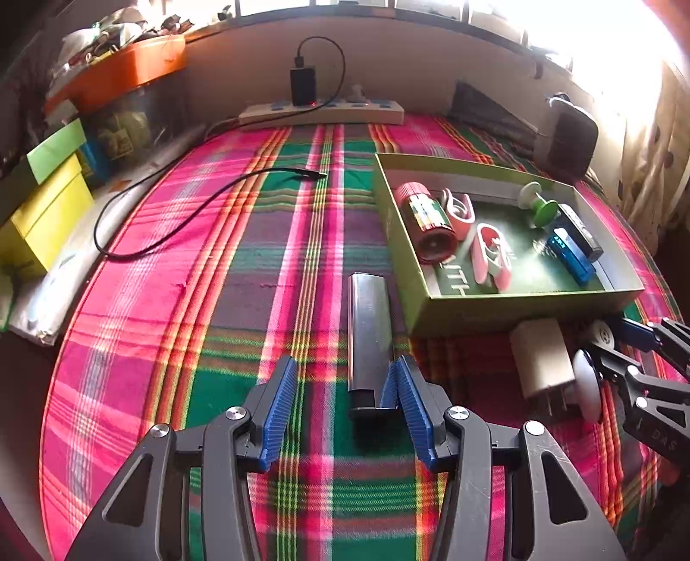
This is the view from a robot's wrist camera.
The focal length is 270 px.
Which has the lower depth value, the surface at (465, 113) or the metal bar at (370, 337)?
The metal bar at (370, 337)
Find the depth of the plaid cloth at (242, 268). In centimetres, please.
16.6 cm
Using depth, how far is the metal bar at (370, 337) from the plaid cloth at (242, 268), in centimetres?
9.7 cm
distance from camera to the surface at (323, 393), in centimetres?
12.0 cm
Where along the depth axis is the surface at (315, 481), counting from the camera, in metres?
0.095 m
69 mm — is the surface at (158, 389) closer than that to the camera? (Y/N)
N
